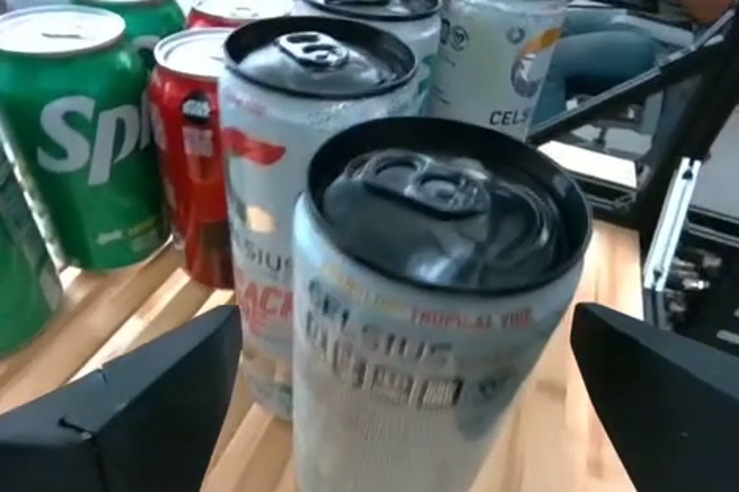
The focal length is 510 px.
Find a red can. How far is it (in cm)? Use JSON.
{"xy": [189, 52], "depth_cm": 21.8}
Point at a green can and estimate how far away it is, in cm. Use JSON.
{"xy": [66, 73], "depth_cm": 20.3}
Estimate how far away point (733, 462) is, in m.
0.07
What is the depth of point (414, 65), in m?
0.13
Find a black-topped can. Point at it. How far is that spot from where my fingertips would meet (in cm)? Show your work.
Where the fingertips would meet: at (412, 329), depth ≈ 11.0 cm
Black-topped can: at (444, 222), depth ≈ 9.8 cm
Forward = object depth - fingertip depth = 9.8 - 11.0 = -1.2 cm
Right of the fingertips ≈ 0.5 cm
Down from the fingertips ≈ -2.2 cm
Distance = √(forward² + right² + down²) = √((-1.2)² + 0.5² + (-2.2)²) = 2.6 cm
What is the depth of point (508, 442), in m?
0.24
